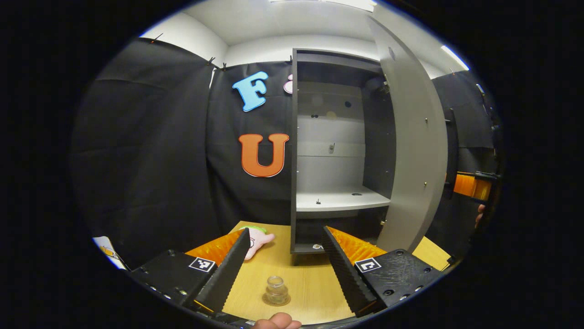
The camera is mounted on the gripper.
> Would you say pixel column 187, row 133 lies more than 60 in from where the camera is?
no
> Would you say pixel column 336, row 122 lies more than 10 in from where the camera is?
yes
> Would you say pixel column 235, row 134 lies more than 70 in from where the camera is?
no
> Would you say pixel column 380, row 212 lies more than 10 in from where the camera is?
yes
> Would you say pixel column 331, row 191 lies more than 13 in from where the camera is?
yes
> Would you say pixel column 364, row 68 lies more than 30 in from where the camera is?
no
